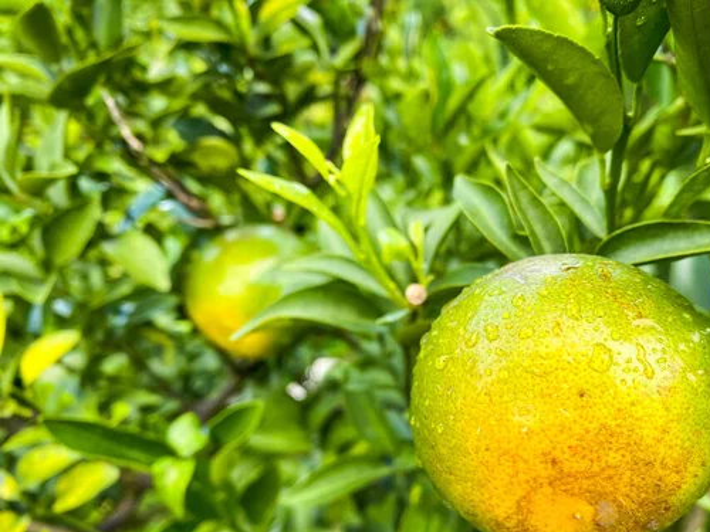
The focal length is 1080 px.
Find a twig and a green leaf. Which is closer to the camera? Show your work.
Twig: pixel (158, 168), depth ≈ 40.6 cm
Green leaf: pixel (318, 311), depth ≈ 30.7 cm
Comparison: 30.7 < 40.6
Closer to the camera: green leaf
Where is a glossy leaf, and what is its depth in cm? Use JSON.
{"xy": [571, 80], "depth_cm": 24.2}
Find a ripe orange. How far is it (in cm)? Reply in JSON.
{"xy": [571, 406], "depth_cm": 23.0}
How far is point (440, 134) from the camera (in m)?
0.398
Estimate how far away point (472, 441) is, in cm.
23.6
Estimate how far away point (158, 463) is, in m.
0.316
